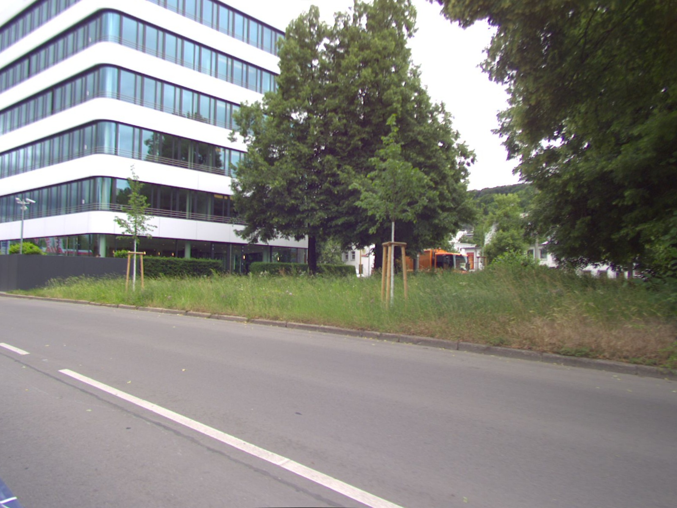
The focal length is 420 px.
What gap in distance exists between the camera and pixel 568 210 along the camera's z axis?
16.0 m

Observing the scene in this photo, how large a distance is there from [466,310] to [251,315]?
5226 millimetres

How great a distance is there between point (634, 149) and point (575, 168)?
1703 mm

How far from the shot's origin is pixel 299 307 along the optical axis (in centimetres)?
1038

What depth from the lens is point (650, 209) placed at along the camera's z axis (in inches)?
490

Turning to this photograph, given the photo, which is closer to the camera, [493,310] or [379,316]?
[493,310]

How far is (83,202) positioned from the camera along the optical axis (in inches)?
1047

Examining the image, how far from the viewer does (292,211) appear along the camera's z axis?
2235cm

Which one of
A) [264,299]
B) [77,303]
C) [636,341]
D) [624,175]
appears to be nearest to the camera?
[636,341]

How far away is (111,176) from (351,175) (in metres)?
16.4

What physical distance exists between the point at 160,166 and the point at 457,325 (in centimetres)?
2577

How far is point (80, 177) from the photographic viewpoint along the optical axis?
86.7ft

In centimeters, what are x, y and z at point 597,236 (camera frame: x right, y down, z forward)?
(888, -60, 1521)

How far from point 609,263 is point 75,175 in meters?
30.5

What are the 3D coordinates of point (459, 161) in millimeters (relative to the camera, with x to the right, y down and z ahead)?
(6896, -5148, 24878)

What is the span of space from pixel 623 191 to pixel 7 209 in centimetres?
4026

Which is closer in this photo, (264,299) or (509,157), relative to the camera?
(264,299)

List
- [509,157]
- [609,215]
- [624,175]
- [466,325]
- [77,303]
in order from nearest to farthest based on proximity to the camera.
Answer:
1. [466,325]
2. [624,175]
3. [609,215]
4. [77,303]
5. [509,157]

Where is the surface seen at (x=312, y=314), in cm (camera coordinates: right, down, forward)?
(-61, 134, 965)

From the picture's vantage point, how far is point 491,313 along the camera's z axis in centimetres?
783

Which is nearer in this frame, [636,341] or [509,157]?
[636,341]

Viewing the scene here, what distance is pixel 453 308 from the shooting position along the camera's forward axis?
8.11 meters

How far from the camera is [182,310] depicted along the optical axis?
1233cm
